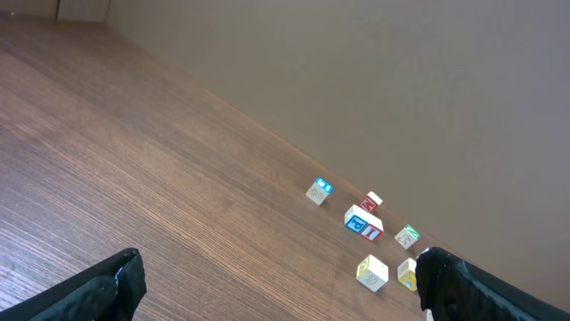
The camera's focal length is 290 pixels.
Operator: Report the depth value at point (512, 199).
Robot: approximately 58 cm
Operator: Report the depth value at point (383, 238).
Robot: approximately 52 cm
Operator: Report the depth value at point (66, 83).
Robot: approximately 39 cm
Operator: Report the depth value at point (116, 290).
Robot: approximately 8 cm
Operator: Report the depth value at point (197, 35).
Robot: approximately 58 cm
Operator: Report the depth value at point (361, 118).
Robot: approximately 58 cm
